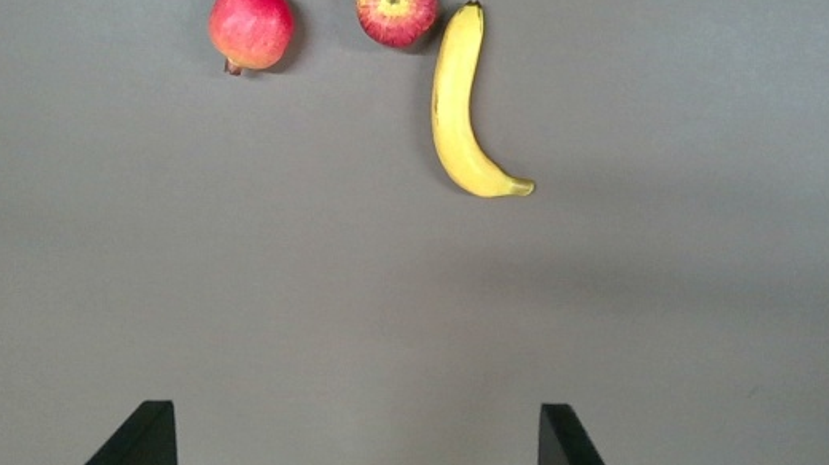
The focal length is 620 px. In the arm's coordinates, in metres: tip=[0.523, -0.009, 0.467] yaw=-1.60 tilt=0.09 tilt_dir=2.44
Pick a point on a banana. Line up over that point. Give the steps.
Banana: pixel (471, 168)
Spot straight below the gripper: (410, 191)
Gap right in the image ≈ 0.058 m
Gap up in the image ≈ 0.027 m
Image right, in the arm's axes = (cos(yaw), sin(yaw)) = (cos(-1.60), sin(-1.60)) = (-0.029, -1.000)
Image up, in the arm's axes = (-sin(yaw), cos(yaw)) = (1.000, -0.029)
Move = gap right · image right + gap up · image up = 0.058 · (-0.029, -1.000) + 0.027 · (1.000, -0.029) = (0.025, -0.059) m
Target = tip + move = (0.523, -0.009) + (0.025, -0.059) = (0.548, -0.068) m
Distance to move = √(0.025² + (-0.059)²) = 0.064 m
Lined up already (within 0.02 m)? 0.064 ≥ 0.02, so no
